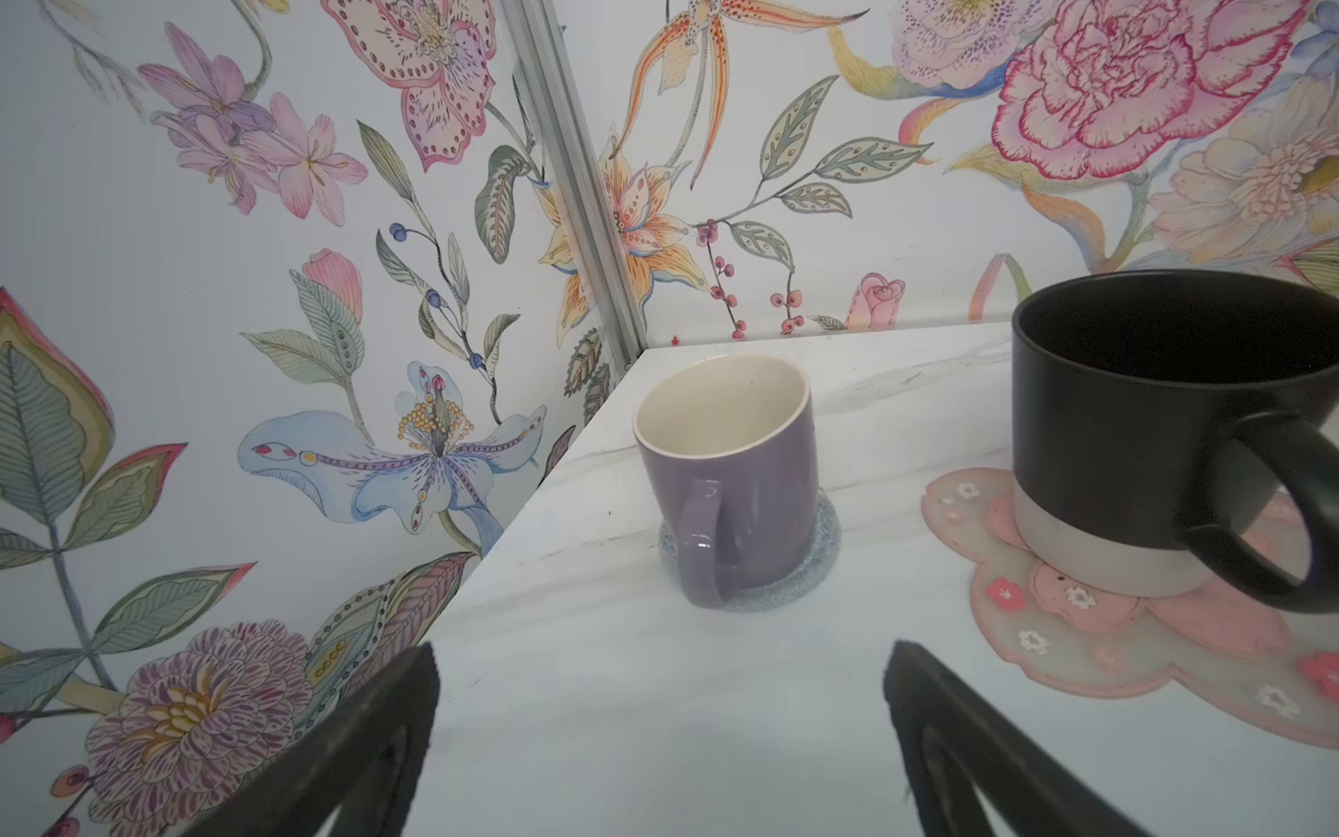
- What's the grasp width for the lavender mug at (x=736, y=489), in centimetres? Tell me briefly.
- Approximately 7.4 cm.
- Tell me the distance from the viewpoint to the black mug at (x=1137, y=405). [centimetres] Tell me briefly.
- That's 14.9 cm.
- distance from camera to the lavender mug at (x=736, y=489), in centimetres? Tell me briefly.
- The camera is 19.7 cm from the lavender mug at (x=736, y=489).
